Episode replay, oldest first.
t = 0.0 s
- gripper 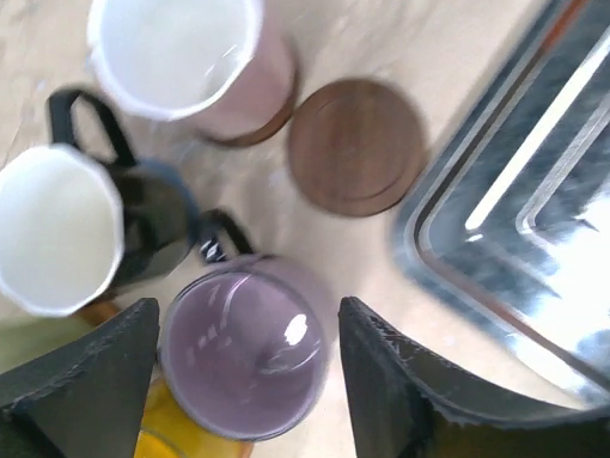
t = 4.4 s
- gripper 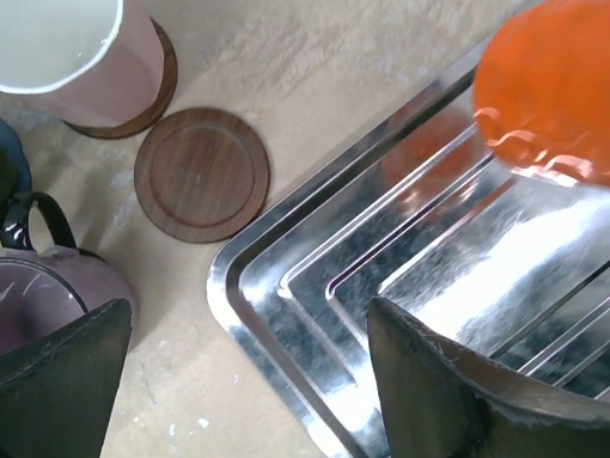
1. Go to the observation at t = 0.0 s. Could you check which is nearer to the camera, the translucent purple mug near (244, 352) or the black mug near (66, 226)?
The black mug
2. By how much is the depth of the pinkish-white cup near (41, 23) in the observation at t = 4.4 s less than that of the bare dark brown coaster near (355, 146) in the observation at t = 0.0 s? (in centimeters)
4.8 cm
